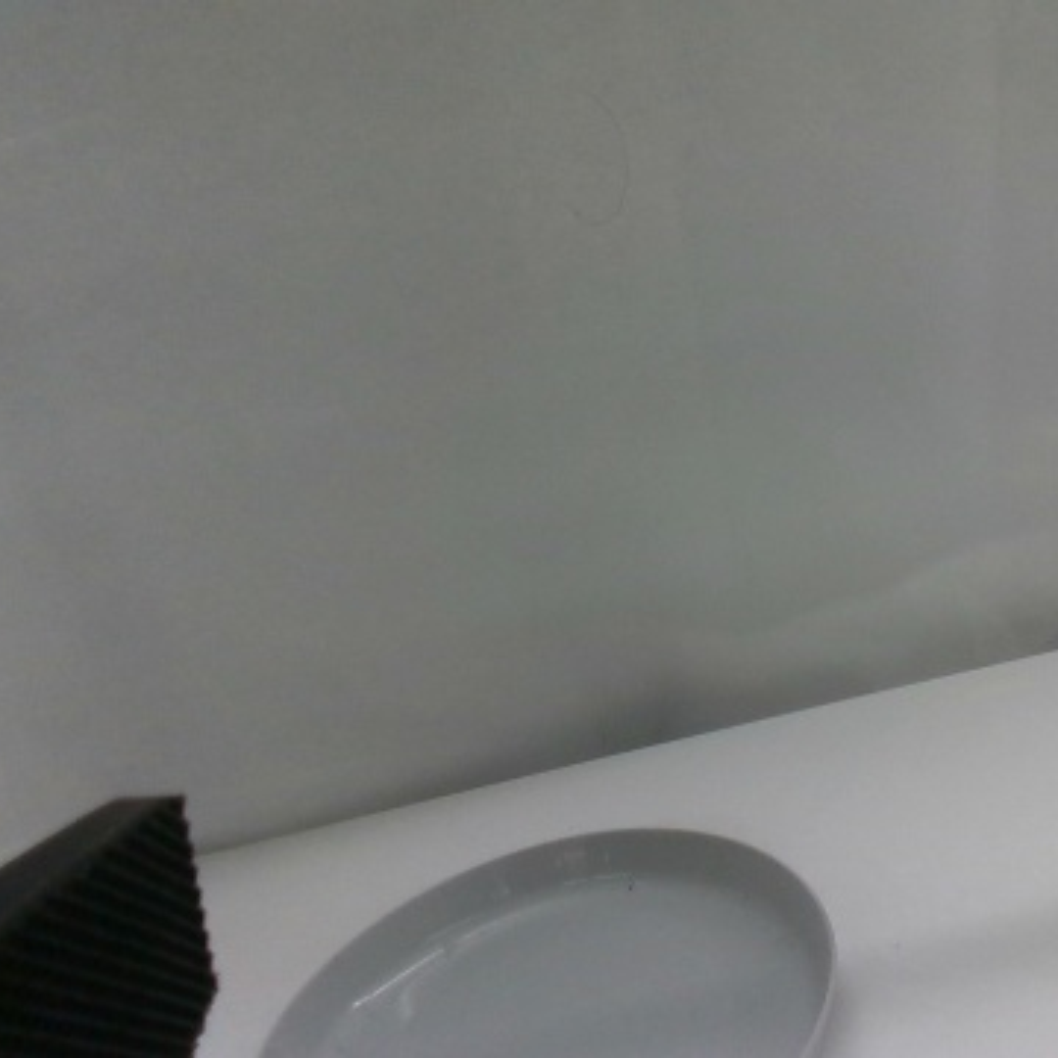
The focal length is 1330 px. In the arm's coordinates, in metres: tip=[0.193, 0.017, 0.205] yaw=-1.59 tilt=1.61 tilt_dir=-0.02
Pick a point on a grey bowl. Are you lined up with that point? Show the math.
Grey bowl: at (574, 947)
Where the gripper would land if lowered straight down: below the picture
Offset right in the picture ≈ -0.090 m
Offset up in the picture ≈ 0.302 m
Picture right, in the arm's axes = (cos(yaw), sin(yaw)) = (cos(-1.59), sin(-1.59)) = (-0.019, -1.000)
Picture up, in the arm's axes = (-sin(yaw), cos(yaw)) = (1.000, -0.019)
Move = offset right × picture right + offset up × picture up = -0.090 × (-0.019, -1.000) + 0.302 × (1.000, -0.019) = (0.304, 0.084) m
New position = tip + move = (0.193, 0.017) + (0.304, 0.084) = (0.497, 0.101) m
Distance to move = √(0.304² + 0.084²) = 0.315 m
Lined up (within 0.02 m)? 0.315 ≥ 0.02, so no
